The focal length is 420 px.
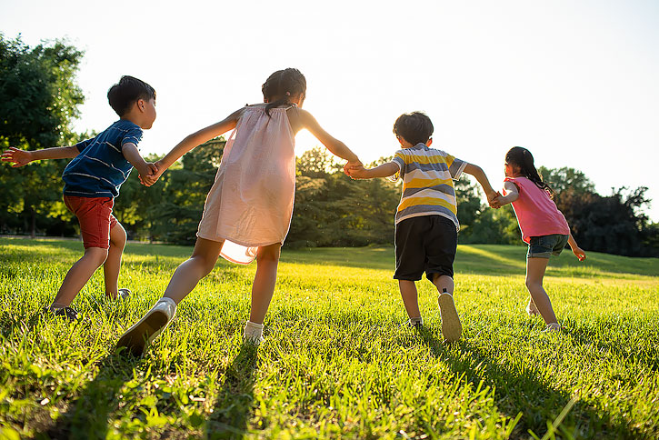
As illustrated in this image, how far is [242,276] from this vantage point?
6.53 meters

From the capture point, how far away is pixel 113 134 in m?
3.10

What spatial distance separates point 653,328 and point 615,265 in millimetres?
21659

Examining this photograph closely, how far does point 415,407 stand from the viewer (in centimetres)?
173

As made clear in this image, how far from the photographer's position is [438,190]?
3.44 meters

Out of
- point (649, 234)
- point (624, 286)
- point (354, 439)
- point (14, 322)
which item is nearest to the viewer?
point (354, 439)

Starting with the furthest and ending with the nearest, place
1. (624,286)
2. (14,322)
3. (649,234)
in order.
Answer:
(649,234) > (624,286) > (14,322)

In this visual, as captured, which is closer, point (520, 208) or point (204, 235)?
point (204, 235)

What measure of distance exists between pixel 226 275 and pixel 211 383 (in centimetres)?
488

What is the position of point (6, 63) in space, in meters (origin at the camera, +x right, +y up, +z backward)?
(-10.95, 5.32, -14.27)

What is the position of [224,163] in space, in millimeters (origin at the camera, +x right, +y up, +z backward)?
(-662, 360, -2662)

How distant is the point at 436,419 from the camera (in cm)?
164

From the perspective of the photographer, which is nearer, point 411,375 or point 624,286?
point 411,375

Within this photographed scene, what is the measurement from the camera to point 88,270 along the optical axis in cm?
290

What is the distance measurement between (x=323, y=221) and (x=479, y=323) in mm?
26587

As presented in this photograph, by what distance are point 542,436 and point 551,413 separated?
0.63 feet

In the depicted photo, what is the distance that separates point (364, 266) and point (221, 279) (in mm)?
7717

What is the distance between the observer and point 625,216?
38.9m

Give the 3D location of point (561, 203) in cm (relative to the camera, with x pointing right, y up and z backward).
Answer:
(2194, 159, -3978)

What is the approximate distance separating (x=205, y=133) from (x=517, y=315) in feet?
11.4

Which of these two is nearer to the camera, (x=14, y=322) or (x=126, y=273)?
(x=14, y=322)

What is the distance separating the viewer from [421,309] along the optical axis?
175 inches

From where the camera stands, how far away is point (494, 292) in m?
6.71
